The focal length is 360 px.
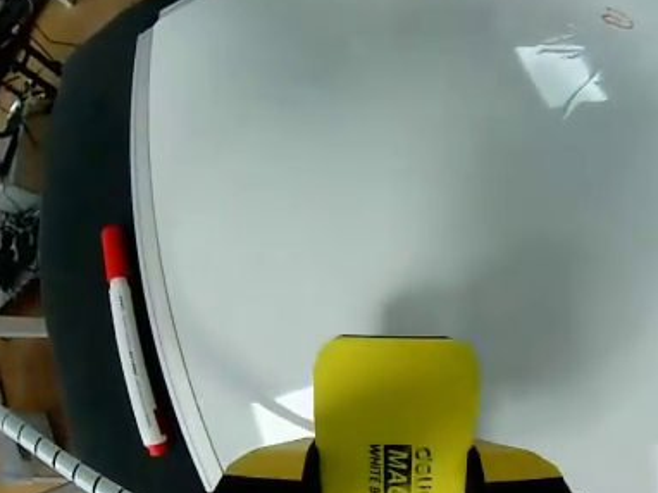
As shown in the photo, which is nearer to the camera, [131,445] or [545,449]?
[545,449]

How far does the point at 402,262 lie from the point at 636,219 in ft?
0.461

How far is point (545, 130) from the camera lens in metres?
0.173

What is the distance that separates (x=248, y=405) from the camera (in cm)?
17.5

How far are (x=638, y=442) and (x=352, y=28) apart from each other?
313mm

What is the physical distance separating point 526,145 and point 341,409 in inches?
6.55

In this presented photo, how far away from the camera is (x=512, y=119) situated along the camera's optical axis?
0.585 ft

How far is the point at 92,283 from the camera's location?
0.722 ft

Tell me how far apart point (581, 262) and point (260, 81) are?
218 millimetres

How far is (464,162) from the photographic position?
0.585ft

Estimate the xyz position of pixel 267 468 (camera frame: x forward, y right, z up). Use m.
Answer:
(0.079, -0.018, -0.055)

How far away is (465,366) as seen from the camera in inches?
3.52

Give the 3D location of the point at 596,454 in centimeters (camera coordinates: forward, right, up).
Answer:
(13.0, 13.9, -10.9)

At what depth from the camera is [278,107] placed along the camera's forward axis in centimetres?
20.9

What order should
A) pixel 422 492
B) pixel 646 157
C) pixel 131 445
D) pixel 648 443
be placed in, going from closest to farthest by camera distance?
1. pixel 422 492
2. pixel 648 443
3. pixel 646 157
4. pixel 131 445

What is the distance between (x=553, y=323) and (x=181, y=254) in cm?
20.6

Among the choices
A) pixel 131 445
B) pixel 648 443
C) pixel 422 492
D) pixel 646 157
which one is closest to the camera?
pixel 422 492

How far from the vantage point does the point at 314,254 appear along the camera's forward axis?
0.605 ft

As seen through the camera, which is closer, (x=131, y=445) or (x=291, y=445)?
(x=291, y=445)

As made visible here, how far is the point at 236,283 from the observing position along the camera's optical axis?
0.190 metres

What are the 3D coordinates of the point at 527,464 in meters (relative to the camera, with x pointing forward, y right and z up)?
(0.071, 0.050, -0.056)

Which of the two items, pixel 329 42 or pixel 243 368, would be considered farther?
pixel 329 42

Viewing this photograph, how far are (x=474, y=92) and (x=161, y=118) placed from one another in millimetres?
208
